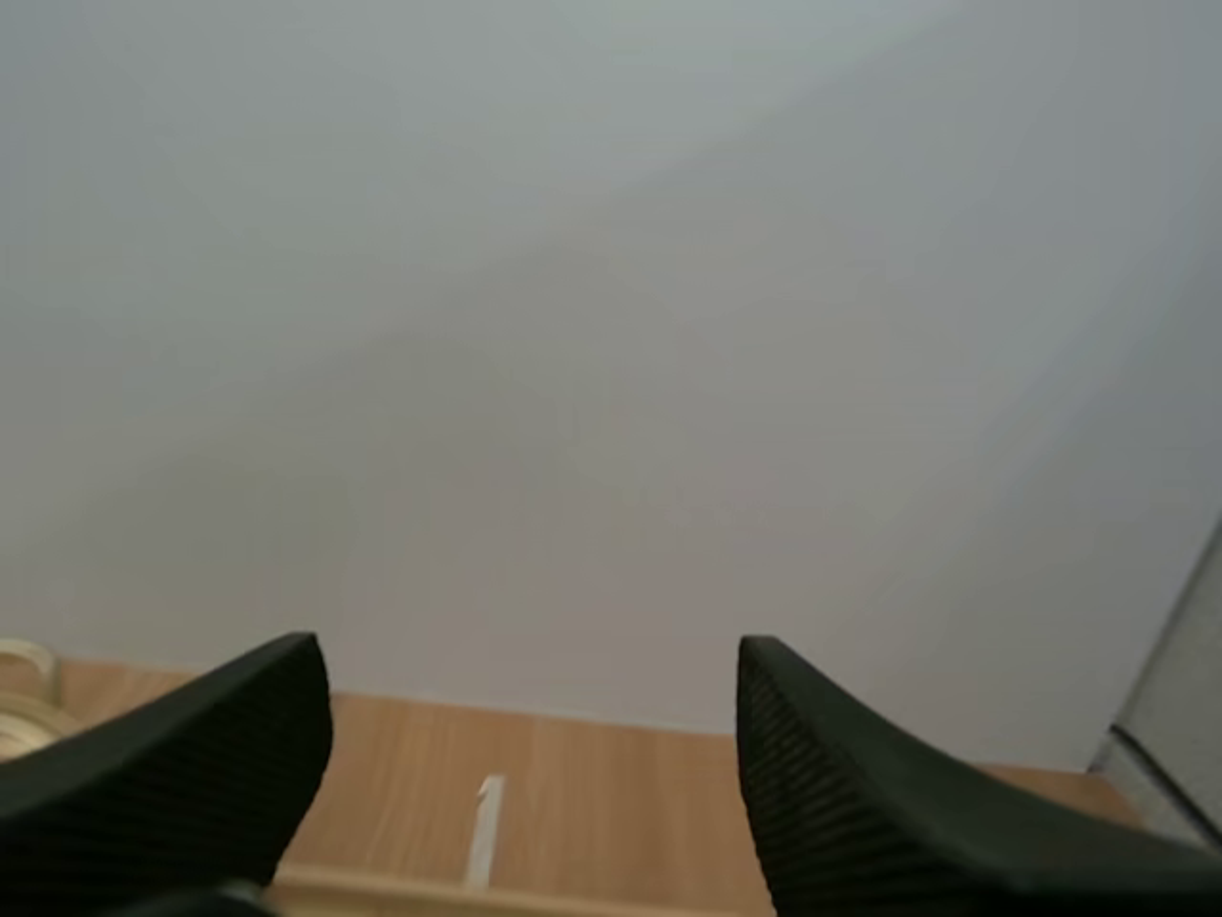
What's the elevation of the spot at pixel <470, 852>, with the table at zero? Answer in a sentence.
Measured up from the table, the spot at pixel <470, 852> is at 0.0 centimetres.

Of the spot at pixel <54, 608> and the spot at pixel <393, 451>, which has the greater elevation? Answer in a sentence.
The one that's higher is the spot at pixel <393, 451>.

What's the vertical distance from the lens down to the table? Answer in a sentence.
The camera is 35.5 centimetres above the table.

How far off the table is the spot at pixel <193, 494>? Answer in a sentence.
Measured up from the table, the spot at pixel <193, 494> is at 13.1 centimetres.

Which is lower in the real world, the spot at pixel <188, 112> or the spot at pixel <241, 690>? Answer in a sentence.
Of the spot at pixel <188, 112> and the spot at pixel <241, 690>, the spot at pixel <241, 690> is lower.

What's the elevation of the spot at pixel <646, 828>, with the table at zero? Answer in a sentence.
The spot at pixel <646, 828> is 0.0 centimetres above the table.

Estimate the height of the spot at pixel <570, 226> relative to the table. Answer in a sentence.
Relative to the table, the height of the spot at pixel <570, 226> is 31.3 centimetres.

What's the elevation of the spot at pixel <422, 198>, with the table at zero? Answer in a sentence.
The spot at pixel <422, 198> is 31.6 centimetres above the table.

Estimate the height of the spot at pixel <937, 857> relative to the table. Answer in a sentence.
Relative to the table, the height of the spot at pixel <937, 857> is 30.9 centimetres.

